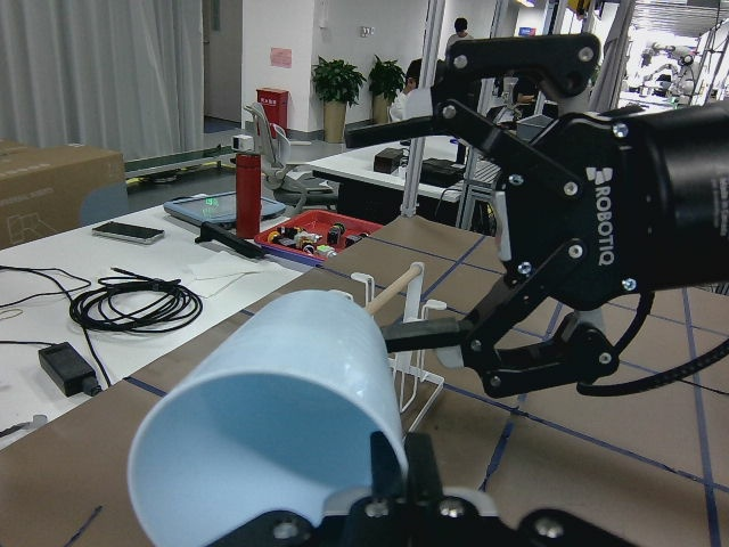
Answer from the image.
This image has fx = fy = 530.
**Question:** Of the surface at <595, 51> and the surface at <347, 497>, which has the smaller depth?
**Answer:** surface at <347, 497>

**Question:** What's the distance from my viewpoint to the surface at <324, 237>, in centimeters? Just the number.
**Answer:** 140.2

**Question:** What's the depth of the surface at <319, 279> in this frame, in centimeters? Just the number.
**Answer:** 104.8

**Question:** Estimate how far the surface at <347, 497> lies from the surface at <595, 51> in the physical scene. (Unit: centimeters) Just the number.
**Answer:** 18.7

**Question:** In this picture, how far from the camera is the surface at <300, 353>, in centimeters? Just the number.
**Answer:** 14.3

